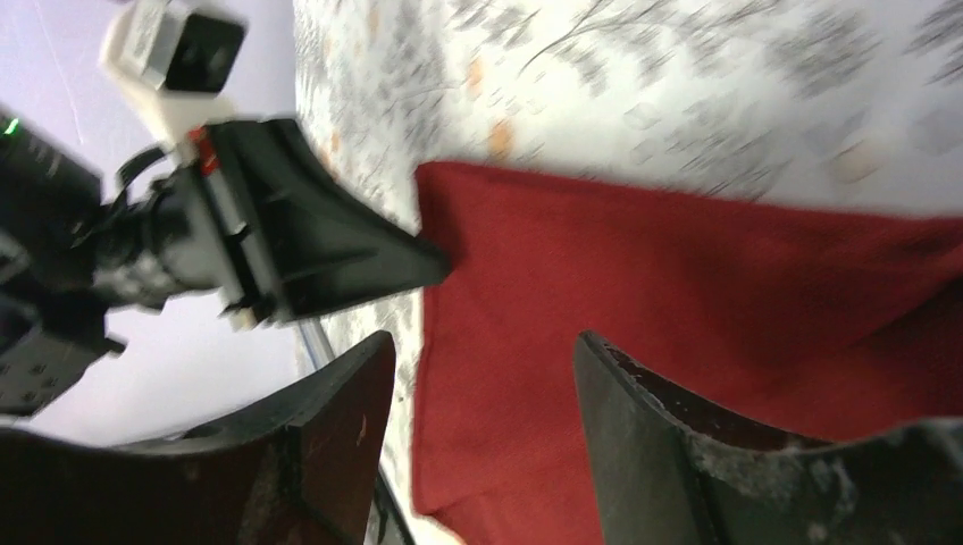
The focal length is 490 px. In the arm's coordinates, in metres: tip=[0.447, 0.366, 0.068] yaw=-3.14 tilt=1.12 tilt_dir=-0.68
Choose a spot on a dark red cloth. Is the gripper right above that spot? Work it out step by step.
Dark red cloth: at (787, 307)
Where the gripper would land: (614, 306)
Gap right in the image: about 0.059 m
Gap up in the image: about 0.017 m
Image right, in the arm's axes = (cos(yaw), sin(yaw)) = (cos(-3.14), sin(-3.14)) = (-1.000, -0.002)
Image up, in the arm's axes = (-sin(yaw), cos(yaw)) = (0.002, -1.000)
Move = gap right * image right + gap up * image up = 0.059 * (-1.000, -0.002) + 0.017 * (0.002, -1.000) = (-0.059, -0.017) m
New position = tip + move = (0.447, 0.366) + (-0.059, -0.017) = (0.388, 0.349) m
Length of the move = sqrt((-0.059)^2 + (-0.017)^2) = 0.061 m
Lined up (within 0.02 m)? 0.061 >= 0.02, so no
